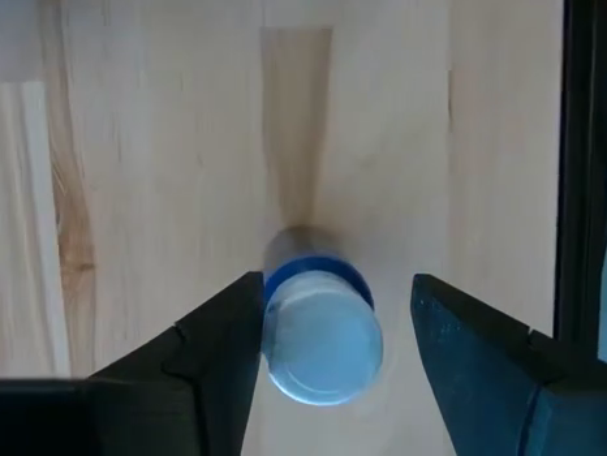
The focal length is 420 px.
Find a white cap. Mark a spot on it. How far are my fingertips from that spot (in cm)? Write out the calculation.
Where the fingertips would meet: pixel (338, 298), depth ≈ 11.0 cm
White cap: pixel (324, 345), depth ≈ 9.4 cm
Ahead = object depth - fingertip depth = 9.4 - 11.0 = -1.6 cm
Right of the fingertips ≈ -0.4 cm
Down from the fingertips ≈ 0.8 cm
Distance = √(ahead² + right² + down²) = √((-1.6)² + (-0.4)² + 0.8²) = 1.8 cm
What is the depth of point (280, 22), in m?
0.182
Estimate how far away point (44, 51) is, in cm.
18.0
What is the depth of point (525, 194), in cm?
19.3
